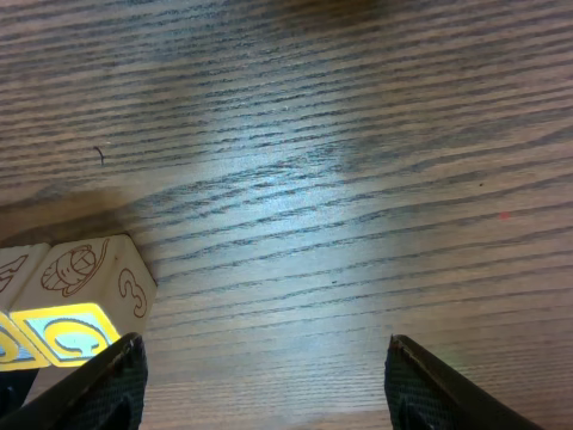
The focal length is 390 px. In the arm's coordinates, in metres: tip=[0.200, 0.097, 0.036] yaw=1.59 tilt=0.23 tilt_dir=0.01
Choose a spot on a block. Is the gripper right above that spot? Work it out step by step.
Block: pixel (85, 300)
Where the gripper would land: (264, 232)
Offset right in the picture ≈ -0.051 m
Offset up in the picture ≈ -0.002 m
Picture right, in the arm's axes = (cos(yaw), sin(yaw)) = (cos(1.59), sin(1.59)) = (-0.019, 1.000)
Picture up, in the arm's axes = (-sin(yaw), cos(yaw)) = (-1.000, -0.019)
Move = offset right · picture right + offset up · picture up = -0.051 · (-0.019, 1.000) + (-0.002) · (-1.000, -0.019) = (0.003, -0.051) m
New position = tip + move = (0.200, 0.097) + (0.003, -0.051) = (0.203, 0.046) m
Distance to move = √(0.003² + (-0.051)²) = 0.051 m
Lined up (within 0.02 m)? 0.051 ≥ 0.02, so no
